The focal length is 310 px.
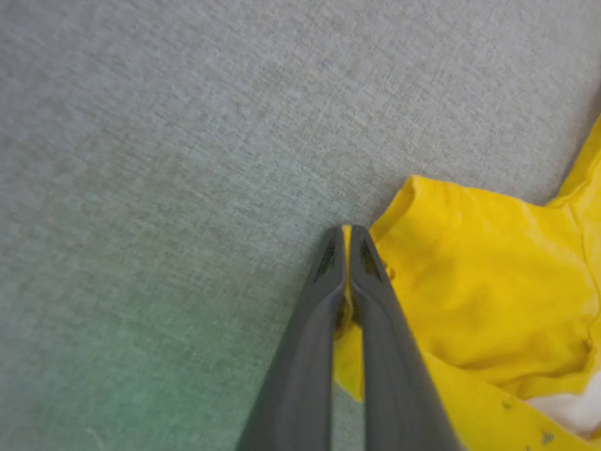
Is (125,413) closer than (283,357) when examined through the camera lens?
No

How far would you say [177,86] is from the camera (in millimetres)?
82

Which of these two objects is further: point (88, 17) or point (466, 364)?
point (466, 364)

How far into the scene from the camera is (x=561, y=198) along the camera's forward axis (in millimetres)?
107

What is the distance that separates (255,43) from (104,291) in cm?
7.7

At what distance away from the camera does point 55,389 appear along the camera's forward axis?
0.270 feet

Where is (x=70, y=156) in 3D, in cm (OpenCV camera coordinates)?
(-5.5, -1.7, 7.8)

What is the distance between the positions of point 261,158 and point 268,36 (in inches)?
1.37

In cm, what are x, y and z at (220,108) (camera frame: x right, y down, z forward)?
(-2.1, -3.2, 8.4)

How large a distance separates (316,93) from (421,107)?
0.119 ft

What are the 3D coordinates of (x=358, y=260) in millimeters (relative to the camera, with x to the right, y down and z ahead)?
(16, 10, 83)

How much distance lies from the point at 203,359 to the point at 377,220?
0.212ft

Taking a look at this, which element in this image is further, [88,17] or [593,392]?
[593,392]

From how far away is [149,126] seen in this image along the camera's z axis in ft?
0.266

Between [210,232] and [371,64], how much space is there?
0.231 feet

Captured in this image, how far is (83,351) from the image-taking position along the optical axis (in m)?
0.082

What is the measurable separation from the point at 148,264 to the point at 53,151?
0.034 m

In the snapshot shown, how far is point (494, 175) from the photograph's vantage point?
104mm

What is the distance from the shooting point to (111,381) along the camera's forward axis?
85 mm

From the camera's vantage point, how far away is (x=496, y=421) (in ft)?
0.285

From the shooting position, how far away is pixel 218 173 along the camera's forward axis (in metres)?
0.085
